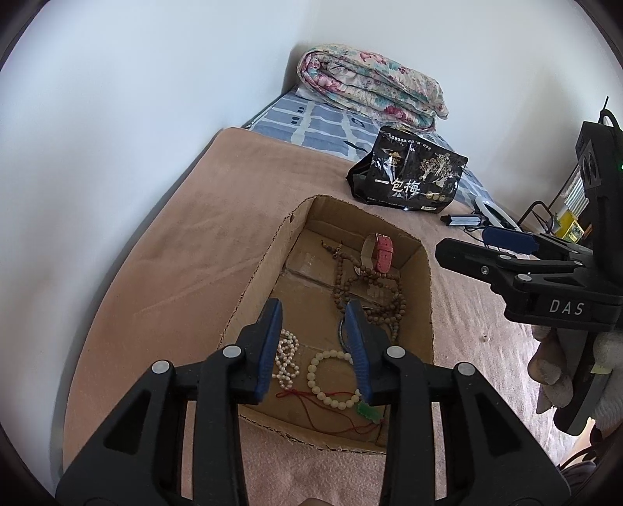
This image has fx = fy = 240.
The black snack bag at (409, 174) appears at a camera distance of 0.415 metres.
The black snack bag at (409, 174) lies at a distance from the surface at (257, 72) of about 0.504 metres.
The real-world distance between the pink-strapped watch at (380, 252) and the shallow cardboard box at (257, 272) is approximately 0.139 metres.
